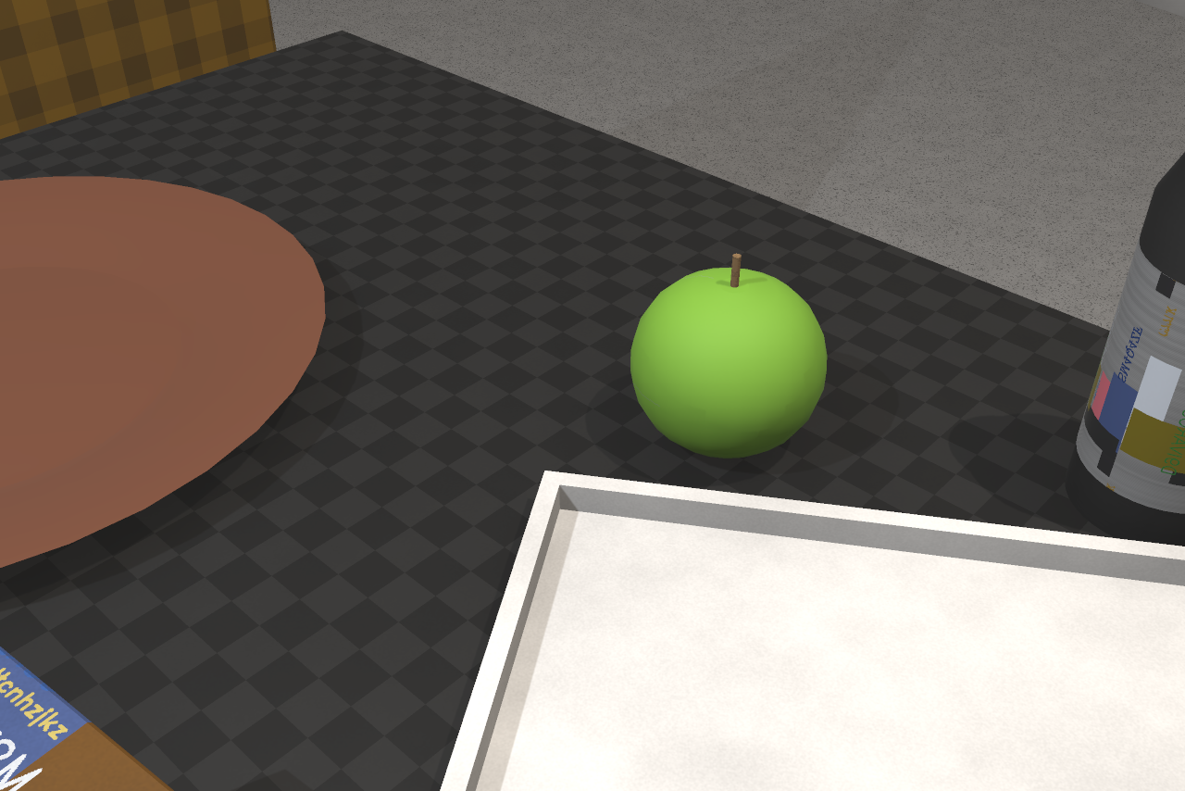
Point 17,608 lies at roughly 0.327 m from the camera.
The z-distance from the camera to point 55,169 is 0.542 m.
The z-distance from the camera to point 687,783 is 0.280 m.
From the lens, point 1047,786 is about 0.279 m away.
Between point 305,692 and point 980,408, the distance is 0.235 m.
